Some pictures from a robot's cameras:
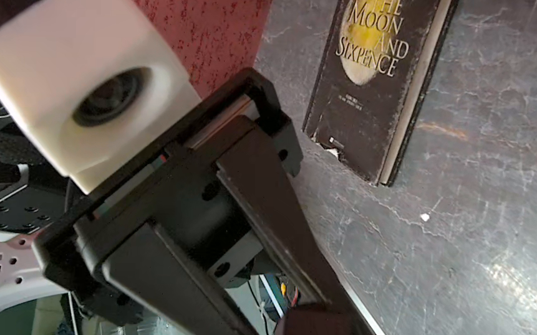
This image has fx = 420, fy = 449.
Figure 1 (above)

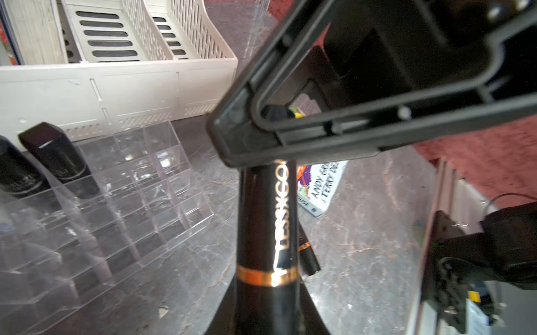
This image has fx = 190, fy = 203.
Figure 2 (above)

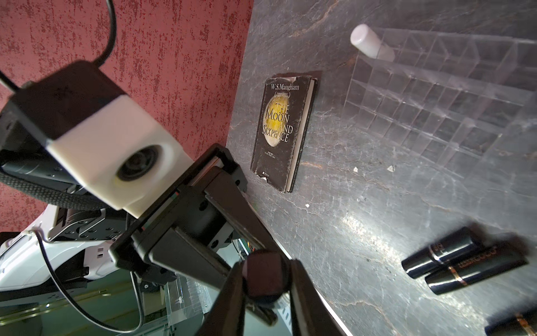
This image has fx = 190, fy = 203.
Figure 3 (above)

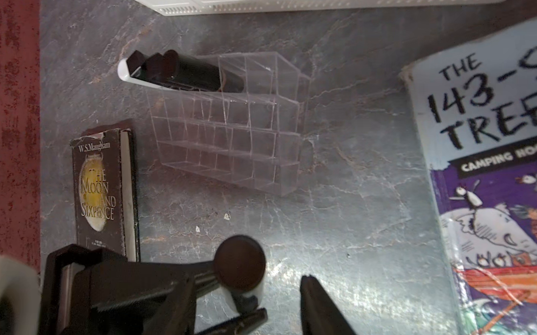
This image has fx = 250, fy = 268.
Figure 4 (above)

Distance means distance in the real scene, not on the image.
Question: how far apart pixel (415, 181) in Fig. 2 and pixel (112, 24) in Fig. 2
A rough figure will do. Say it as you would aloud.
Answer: sixty-seven centimetres

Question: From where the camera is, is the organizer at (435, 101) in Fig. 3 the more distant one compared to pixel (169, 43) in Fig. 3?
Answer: no

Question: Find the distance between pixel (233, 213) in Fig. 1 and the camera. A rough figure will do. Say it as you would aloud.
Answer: seventeen centimetres

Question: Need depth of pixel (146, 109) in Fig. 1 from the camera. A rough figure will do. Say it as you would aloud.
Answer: eleven centimetres

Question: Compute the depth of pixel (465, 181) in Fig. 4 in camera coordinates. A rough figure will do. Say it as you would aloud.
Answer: seventeen centimetres

